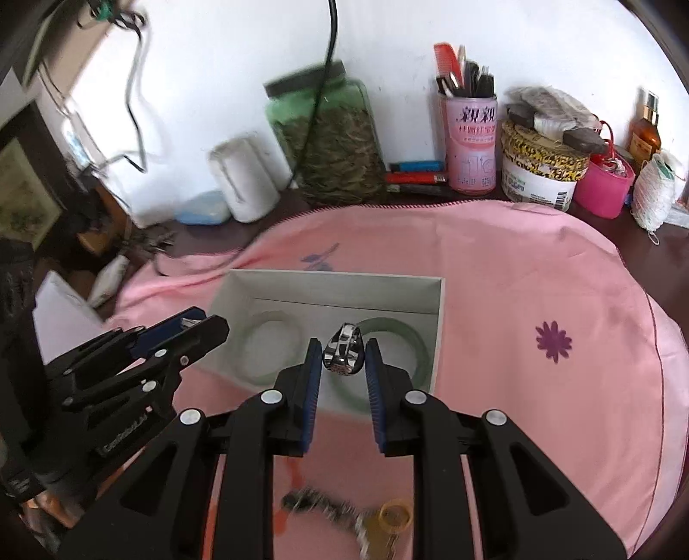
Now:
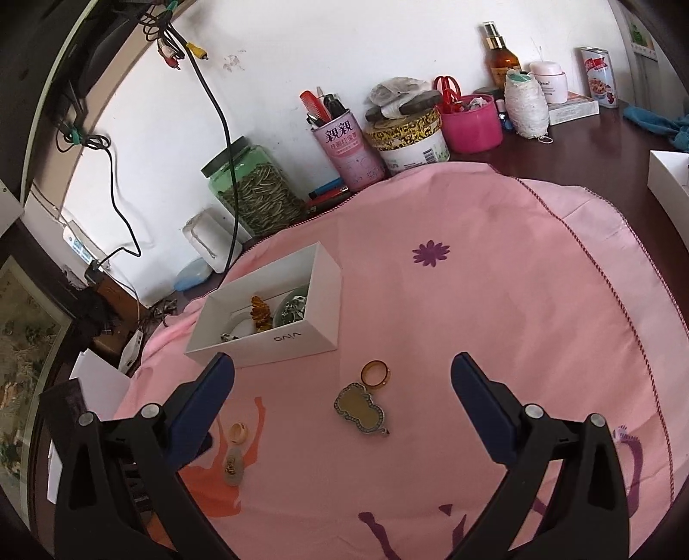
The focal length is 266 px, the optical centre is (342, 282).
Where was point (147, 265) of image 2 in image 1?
[151, 181]
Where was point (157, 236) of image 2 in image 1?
[171, 151]
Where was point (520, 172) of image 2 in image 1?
[633, 269]
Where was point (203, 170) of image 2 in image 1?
[267, 86]
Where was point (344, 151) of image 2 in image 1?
[472, 142]
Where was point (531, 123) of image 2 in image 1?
[652, 216]
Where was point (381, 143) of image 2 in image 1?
[524, 158]
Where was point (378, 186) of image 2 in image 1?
[497, 206]
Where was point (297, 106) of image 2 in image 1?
[425, 56]
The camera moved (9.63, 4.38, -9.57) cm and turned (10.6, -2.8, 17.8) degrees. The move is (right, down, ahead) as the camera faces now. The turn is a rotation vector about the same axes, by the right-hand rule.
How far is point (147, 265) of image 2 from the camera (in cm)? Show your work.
Same point in image 1: (151, 181)
Lens distortion: too large to triangulate
Depth by eye ≈ 55.1 cm
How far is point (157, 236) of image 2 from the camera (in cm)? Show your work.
Same point in image 1: (171, 151)
Lens distortion: too large to triangulate
Depth by eye ≈ 49.0 cm
